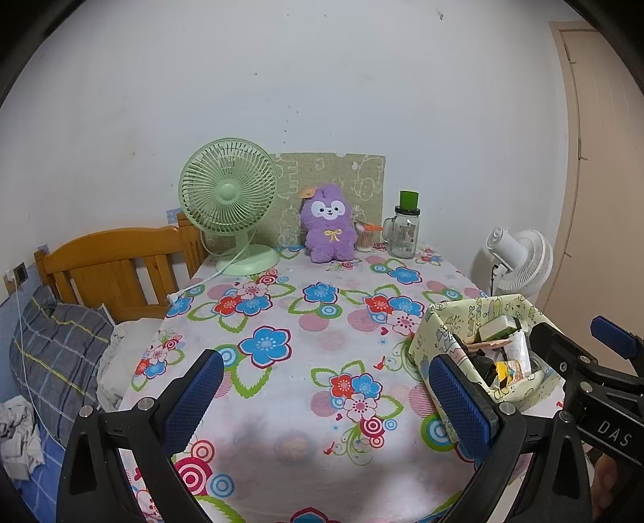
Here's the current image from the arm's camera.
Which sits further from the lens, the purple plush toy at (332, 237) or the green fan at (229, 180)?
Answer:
The purple plush toy.
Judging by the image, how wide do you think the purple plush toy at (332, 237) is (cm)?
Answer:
Approximately 12.4 cm.
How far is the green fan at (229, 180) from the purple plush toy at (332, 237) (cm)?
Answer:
Approximately 29.5 cm.
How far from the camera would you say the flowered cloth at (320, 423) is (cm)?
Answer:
Approximately 25.4 cm.
